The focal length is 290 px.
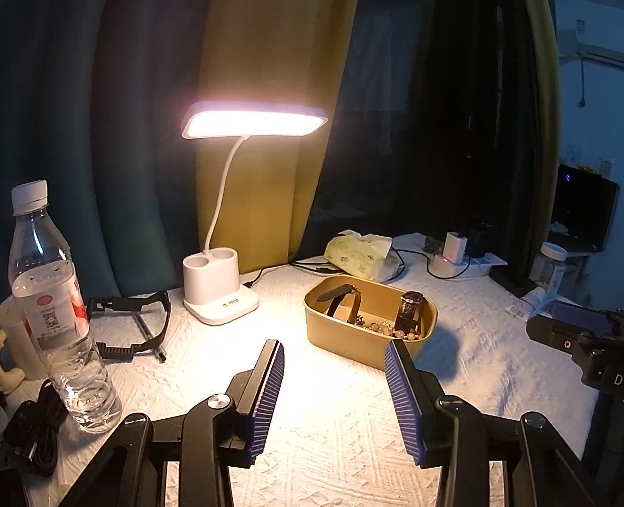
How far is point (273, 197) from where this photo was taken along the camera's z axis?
0.50 m

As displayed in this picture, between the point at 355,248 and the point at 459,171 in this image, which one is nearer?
the point at 355,248

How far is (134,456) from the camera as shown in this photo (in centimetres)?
5.1

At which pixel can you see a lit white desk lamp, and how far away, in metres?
(219, 292), 0.422 metres

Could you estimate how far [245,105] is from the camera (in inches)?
9.01

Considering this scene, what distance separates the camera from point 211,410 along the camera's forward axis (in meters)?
0.07

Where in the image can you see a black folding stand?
(133, 315)

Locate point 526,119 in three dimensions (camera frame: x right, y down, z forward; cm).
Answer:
(80.1, -53.2, 81.0)

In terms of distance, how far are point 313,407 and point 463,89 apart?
1.26m

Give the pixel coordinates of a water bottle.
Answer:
(53, 310)

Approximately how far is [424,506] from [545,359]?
30.9 centimetres

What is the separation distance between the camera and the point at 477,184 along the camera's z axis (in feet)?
3.39

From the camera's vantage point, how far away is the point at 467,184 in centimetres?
105.4

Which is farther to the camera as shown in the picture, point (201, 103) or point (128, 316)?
point (128, 316)

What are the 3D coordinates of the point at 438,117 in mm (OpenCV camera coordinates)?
(515, -577, 1043)

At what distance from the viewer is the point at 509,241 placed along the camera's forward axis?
967mm

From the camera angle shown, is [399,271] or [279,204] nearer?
[279,204]

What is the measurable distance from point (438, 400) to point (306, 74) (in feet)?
1.52

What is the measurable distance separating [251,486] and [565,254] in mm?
682

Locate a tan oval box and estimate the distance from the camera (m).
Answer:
(338, 334), 0.330 m

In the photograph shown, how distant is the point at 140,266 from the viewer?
415 millimetres
